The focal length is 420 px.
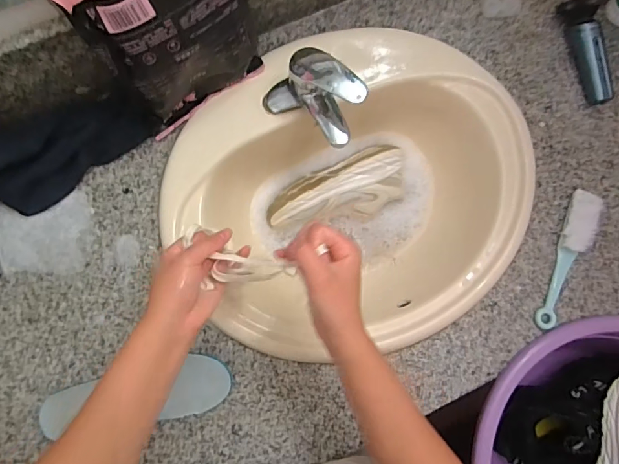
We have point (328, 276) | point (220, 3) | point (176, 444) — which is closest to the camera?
point (328, 276)

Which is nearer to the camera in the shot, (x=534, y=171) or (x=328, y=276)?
(x=328, y=276)

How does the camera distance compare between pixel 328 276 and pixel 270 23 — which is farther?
pixel 270 23

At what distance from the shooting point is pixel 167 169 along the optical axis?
599mm

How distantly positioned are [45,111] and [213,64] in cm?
24.8

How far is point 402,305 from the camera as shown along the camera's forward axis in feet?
2.018

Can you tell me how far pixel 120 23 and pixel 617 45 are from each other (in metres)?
0.708

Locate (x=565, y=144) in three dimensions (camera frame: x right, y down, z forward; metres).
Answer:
(0.386, -0.132, 0.616)

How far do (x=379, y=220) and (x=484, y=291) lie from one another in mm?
209

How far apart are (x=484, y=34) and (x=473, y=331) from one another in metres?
0.450

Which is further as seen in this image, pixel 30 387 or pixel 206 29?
pixel 30 387

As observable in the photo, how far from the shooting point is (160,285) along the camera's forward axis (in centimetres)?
40.9

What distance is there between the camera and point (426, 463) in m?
0.376

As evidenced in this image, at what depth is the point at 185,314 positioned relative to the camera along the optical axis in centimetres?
40.7

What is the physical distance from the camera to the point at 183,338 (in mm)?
402

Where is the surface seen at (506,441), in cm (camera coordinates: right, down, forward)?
(29.6, 31.3, 62.4)

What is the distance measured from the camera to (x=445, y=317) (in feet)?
1.914

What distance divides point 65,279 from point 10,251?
83 mm

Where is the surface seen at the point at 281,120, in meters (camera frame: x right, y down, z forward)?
(-0.040, -0.162, 0.611)

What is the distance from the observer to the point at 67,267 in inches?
23.14

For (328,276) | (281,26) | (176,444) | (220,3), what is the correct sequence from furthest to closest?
(281,26), (176,444), (220,3), (328,276)

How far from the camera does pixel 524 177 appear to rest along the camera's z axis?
0.598 meters

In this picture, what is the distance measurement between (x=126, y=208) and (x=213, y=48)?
0.816 ft
